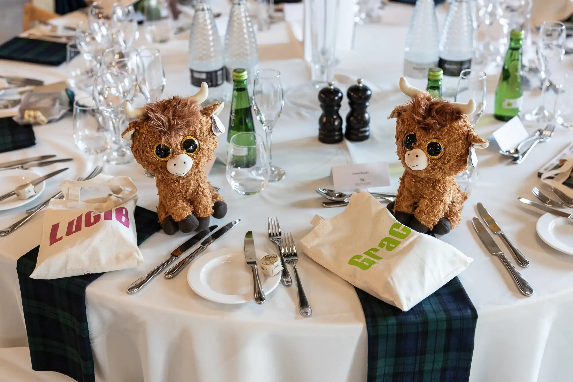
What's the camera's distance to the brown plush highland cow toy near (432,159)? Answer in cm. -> 123.5
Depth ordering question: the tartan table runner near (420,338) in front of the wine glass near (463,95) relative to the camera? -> yes
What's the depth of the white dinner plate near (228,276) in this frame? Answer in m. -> 1.230
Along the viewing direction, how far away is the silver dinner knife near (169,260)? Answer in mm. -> 1266
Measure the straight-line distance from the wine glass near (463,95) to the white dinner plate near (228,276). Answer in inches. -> 25.8
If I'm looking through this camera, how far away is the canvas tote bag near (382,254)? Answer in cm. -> 122.8
